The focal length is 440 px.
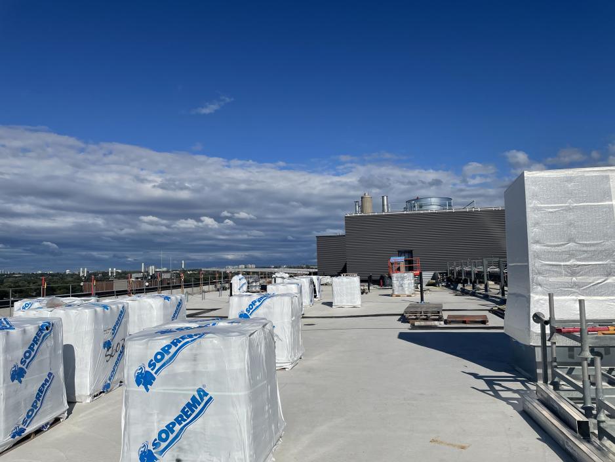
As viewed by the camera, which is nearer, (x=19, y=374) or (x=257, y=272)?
(x=19, y=374)

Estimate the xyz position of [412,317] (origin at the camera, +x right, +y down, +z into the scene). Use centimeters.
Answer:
(424, 350, 1769)

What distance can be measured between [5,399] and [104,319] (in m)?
2.87

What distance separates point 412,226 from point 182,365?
147 ft

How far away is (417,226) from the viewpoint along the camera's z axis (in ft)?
157

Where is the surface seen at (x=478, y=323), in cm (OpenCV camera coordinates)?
(660, 354, 1689)

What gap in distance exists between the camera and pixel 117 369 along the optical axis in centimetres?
949

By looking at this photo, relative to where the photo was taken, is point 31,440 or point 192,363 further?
point 31,440

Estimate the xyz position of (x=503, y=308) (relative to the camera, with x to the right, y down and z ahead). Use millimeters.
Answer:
(9212, 3614, 20594)

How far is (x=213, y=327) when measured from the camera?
5961 mm

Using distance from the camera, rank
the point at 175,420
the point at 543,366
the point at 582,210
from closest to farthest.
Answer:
the point at 175,420 < the point at 543,366 < the point at 582,210

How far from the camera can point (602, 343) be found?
5.84 meters

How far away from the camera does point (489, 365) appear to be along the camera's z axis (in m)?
10.6

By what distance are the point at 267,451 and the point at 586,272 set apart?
738cm

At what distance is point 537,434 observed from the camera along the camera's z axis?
6375 millimetres

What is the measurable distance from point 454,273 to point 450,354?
106ft

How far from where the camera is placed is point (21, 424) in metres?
6.46

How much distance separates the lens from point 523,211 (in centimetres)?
936

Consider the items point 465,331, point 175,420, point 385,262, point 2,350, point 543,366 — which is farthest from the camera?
point 385,262

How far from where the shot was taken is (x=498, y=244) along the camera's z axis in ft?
151

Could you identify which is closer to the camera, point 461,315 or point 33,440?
point 33,440

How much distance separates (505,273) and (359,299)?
18.5 m

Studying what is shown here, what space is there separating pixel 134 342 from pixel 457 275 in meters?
41.1
